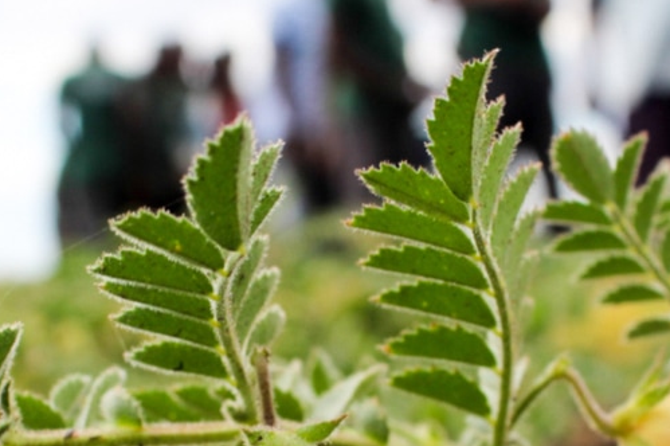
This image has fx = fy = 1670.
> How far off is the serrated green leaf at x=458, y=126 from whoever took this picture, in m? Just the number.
0.154
